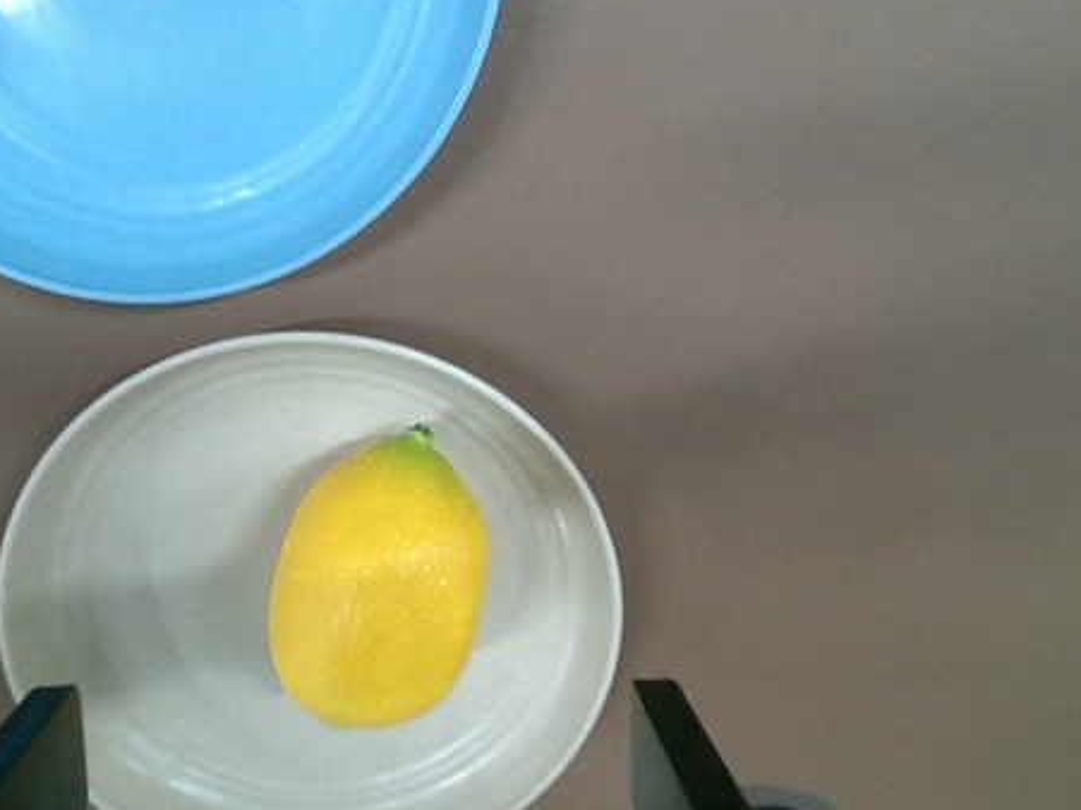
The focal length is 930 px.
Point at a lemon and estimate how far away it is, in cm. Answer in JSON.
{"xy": [384, 552], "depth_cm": 24.9}
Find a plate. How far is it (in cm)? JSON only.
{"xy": [145, 533], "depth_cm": 29.7}
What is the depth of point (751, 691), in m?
0.327
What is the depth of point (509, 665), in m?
0.310
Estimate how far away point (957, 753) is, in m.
0.338
